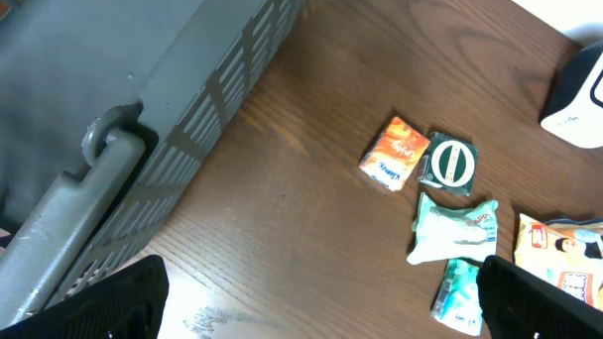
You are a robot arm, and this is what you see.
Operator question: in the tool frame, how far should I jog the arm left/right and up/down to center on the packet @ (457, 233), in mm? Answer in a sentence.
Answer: It's 157mm right and 163mm down.
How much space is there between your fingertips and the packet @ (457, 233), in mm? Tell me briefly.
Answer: My estimate: 318mm.
